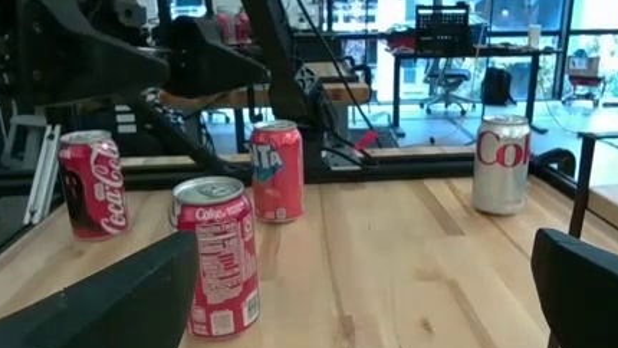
- Is this statement false or true: the red Coca-Cola can at (88,156) is not to the left of the white can at (502,141)?
- False
- Imagine showing someone this image flipped left-to-right; which object would they see farther right, the red Coca-Cola can at (88,156) or the white can at (502,141)?
- The red Coca-Cola can
